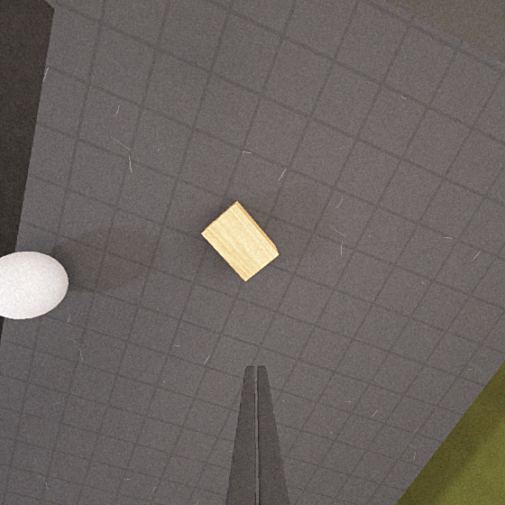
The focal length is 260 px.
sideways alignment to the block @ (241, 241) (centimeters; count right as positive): -1.1
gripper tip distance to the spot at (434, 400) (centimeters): 29.2
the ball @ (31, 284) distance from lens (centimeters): 20.2
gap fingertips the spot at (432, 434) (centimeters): 32.6
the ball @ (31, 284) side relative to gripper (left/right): left
